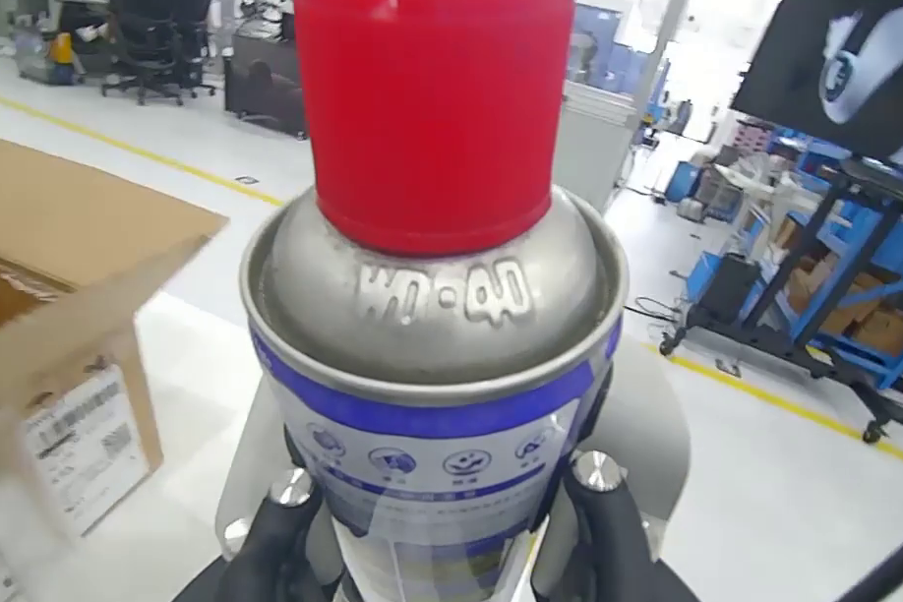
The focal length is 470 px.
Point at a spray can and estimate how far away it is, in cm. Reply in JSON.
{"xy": [434, 303], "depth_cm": 6.3}
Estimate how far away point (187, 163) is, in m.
2.772
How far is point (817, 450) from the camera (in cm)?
174.8
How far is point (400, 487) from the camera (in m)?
0.077
